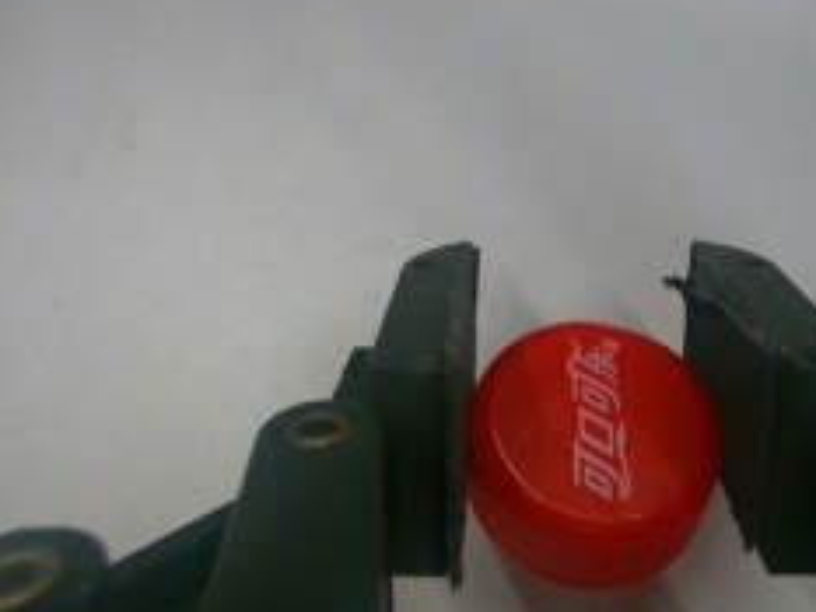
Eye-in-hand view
The round red plastic cap — how wide is it in reality?
Answer: 2.4 cm
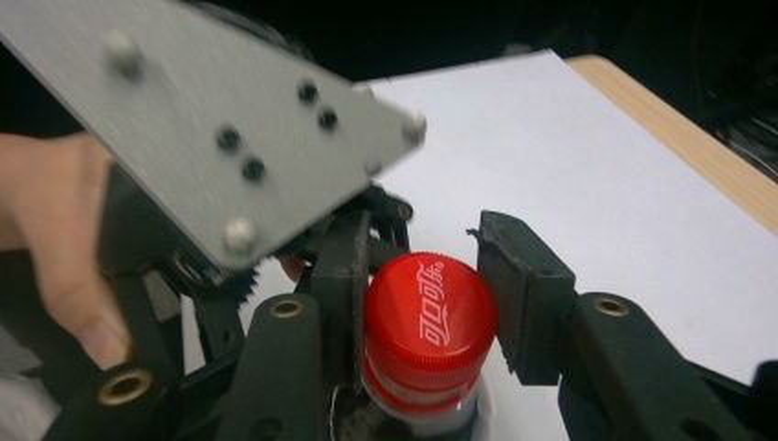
The red cap — how wide is it in reality?
Answer: 3.2 cm
